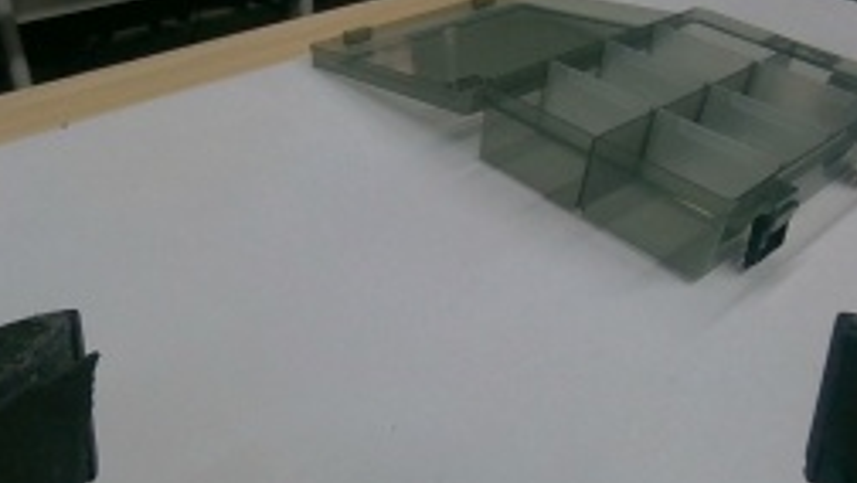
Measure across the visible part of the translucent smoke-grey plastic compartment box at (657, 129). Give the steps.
Physical span ~ 28.5 cm
Opposite edges: (364, 27), (820, 186)
Span in the image = sqrt((820 - 364)**2 + (186 - 27)**2) = 483 px
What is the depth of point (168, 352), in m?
0.267
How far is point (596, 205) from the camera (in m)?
0.332
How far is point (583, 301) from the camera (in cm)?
30.1
